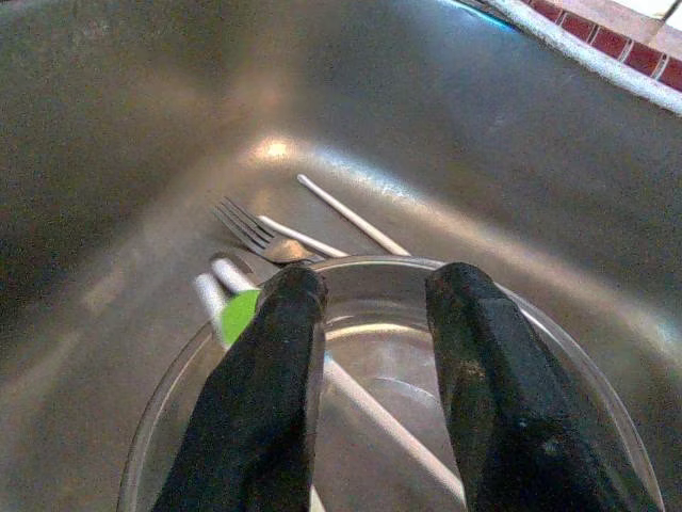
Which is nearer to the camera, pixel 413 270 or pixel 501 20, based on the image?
pixel 413 270

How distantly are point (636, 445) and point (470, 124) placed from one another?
18.9 centimetres

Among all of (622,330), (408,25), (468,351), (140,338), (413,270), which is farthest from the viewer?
(622,330)

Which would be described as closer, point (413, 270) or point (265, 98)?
point (413, 270)

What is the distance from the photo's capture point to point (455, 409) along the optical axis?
0.260ft

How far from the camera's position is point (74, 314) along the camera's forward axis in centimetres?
20.3

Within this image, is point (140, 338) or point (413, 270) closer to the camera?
point (413, 270)

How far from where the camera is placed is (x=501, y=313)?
75mm

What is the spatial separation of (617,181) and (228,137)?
23.6 cm

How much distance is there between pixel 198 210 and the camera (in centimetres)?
26.7

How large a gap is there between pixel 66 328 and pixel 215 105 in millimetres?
144

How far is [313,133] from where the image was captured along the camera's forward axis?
0.974 feet

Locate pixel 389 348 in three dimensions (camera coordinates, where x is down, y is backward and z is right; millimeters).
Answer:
(43, -186, 22)

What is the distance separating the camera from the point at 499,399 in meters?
0.06

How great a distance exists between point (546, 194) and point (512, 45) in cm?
9.3

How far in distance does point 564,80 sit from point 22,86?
24.7 centimetres

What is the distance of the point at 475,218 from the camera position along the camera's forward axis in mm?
299

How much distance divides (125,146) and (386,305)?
146 millimetres

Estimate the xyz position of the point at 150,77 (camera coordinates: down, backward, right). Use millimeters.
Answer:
(-81, -202, -89)

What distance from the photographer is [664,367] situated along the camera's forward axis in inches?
11.04

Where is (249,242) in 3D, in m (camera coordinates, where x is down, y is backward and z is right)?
(-0.004, -0.275, -0.057)

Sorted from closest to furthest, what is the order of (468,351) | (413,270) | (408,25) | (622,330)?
(468,351) → (413,270) → (408,25) → (622,330)

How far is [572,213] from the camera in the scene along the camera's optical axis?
27.1cm
